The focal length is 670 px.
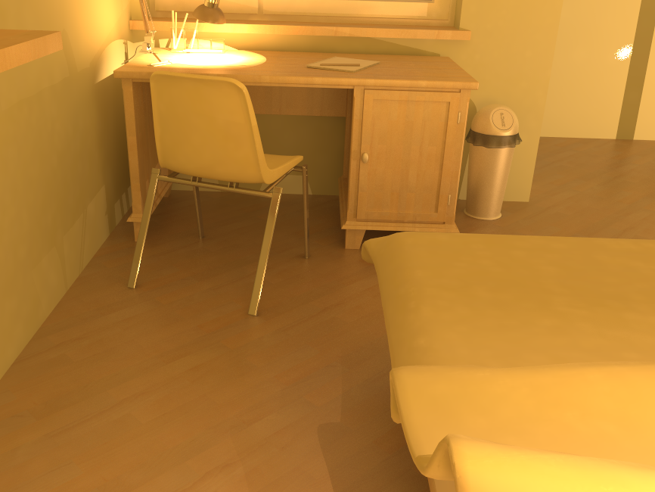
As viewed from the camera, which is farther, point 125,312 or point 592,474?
point 125,312

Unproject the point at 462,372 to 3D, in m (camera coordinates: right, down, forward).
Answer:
(0.24, 0.23, 1.21)

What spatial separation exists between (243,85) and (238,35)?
1.17 metres

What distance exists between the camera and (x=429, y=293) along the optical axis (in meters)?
1.60

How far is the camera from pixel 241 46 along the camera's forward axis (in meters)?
3.19

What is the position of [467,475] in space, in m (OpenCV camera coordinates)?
(0.20, 0.32, 0.95)

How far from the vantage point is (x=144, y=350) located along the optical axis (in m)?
2.08

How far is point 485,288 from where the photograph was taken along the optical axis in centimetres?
163

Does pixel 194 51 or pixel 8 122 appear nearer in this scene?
pixel 8 122

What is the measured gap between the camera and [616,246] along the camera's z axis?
6.25ft

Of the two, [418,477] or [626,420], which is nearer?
[626,420]

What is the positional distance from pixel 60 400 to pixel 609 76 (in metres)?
4.17

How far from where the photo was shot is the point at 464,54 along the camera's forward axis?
10.5 feet

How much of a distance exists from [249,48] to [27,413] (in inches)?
80.0

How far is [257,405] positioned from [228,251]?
1.05 metres

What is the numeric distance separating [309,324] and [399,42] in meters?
1.58

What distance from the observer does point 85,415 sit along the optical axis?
70.3 inches

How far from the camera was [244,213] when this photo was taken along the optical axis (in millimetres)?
3199

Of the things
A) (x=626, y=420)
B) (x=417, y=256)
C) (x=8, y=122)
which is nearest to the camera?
(x=626, y=420)

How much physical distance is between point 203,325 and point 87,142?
91 cm

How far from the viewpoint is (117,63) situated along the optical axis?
2.94 metres

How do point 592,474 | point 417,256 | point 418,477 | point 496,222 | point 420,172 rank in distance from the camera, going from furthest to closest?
point 496,222
point 420,172
point 417,256
point 418,477
point 592,474

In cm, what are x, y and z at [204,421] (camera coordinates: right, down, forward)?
(-33, 47, 178)
